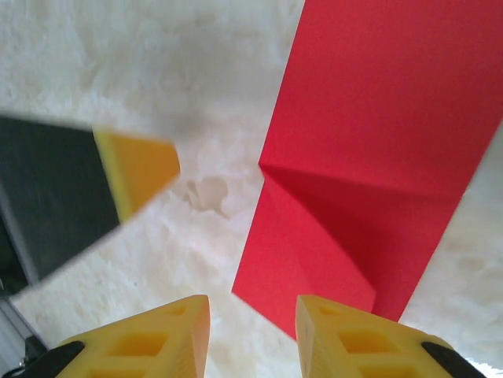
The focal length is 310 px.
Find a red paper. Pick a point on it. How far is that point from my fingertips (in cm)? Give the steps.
Where the fingertips would meet: at (253, 309), depth ≈ 9.3 cm
Red paper: at (388, 112), depth ≈ 14.2 cm
Forward = object depth − fingertip depth = 14.2 − 9.3 = 4.9 cm
Right of the fingertips ≈ 6.3 cm
Down from the fingertips ≈ -7.2 cm
Straight-line distance = √(forward² + right² + down²) = √(4.9² + 6.3² + (-7.2)²) = 10.7 cm
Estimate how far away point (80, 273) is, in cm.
33.7
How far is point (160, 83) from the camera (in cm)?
23.4
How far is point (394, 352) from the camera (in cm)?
6.1
